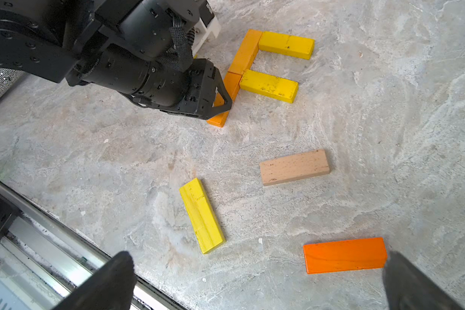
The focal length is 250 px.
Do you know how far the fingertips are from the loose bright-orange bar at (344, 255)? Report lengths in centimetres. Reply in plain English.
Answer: About 23.9cm from the loose bright-orange bar at (344, 255).
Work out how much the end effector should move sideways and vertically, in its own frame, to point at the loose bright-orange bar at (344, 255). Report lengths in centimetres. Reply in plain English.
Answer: Go 10.1cm to the right and 17.2cm down.
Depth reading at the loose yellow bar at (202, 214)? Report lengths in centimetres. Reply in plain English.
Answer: Around 33.6cm.
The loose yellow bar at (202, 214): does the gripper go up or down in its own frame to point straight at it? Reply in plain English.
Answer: It's down in the gripper's frame.
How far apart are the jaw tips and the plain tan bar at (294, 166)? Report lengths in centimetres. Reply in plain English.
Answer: Close to 25.1cm.
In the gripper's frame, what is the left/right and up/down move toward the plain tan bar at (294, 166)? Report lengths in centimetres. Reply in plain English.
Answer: Move 5.1cm to the right and 11.9cm down.
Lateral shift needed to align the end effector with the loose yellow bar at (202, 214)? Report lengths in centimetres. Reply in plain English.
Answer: Around 7.1cm to the left.
